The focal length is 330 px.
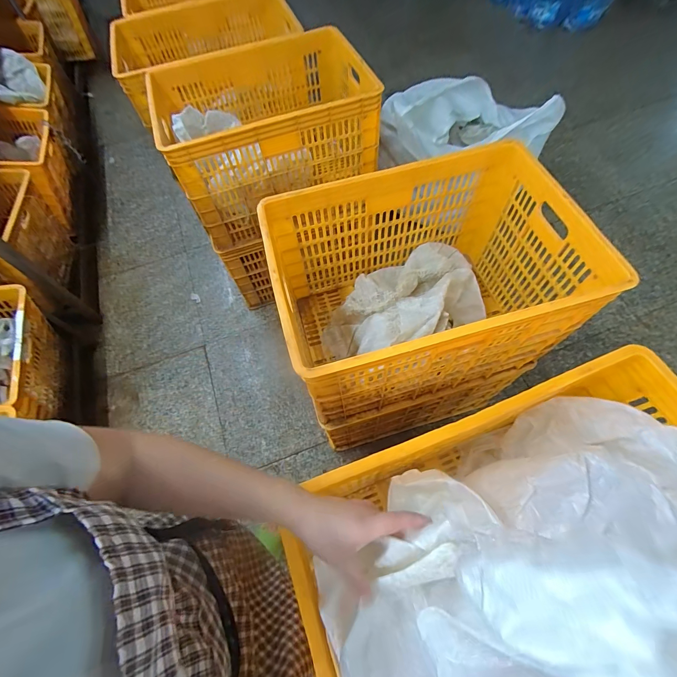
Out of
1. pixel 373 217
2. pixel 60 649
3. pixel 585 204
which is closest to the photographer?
pixel 60 649

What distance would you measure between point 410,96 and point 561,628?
6.454 feet

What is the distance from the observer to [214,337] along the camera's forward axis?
158.4cm

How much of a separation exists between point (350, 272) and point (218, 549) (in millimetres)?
815

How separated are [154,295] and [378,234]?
4.367 ft

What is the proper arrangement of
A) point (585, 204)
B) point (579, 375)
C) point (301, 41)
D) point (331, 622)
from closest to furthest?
point (331, 622)
point (579, 375)
point (301, 41)
point (585, 204)

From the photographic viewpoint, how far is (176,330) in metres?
1.630

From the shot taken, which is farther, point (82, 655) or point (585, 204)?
point (585, 204)

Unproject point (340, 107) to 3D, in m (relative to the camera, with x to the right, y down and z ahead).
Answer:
(0.005, -0.668, 0.956)

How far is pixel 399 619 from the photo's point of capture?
15.22 inches

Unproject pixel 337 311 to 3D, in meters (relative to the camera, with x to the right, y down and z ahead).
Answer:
(-0.003, -0.081, 1.007)

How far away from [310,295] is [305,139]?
0.477 metres

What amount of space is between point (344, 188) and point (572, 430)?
70.3 centimetres

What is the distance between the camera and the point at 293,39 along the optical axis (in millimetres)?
1149

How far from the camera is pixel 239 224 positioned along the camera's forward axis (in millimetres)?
1203

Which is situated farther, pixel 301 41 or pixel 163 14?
pixel 163 14

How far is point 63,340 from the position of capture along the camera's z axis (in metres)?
1.448

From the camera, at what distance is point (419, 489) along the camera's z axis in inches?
21.14

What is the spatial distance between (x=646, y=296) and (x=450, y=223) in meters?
1.200

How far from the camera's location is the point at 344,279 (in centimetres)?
111.0

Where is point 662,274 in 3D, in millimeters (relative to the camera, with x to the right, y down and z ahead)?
(1547, -306, 1585)

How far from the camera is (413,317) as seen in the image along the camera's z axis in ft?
2.822
